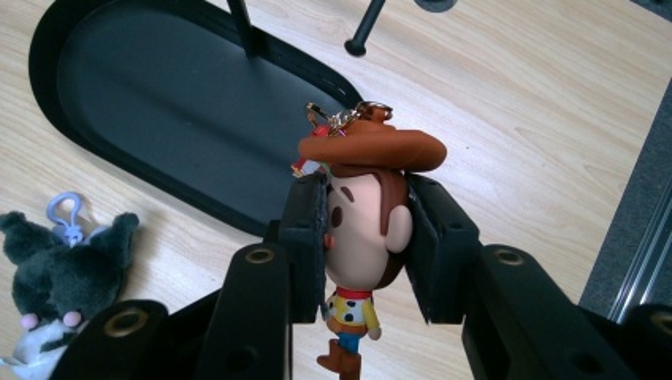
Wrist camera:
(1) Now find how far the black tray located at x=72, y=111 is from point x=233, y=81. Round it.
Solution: 6 in.
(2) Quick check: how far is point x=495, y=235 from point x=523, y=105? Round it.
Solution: 5 in.
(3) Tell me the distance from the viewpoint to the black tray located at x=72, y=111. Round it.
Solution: 12 in.
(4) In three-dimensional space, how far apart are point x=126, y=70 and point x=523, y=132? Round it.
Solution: 15 in.
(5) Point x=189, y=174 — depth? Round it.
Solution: 12 in.
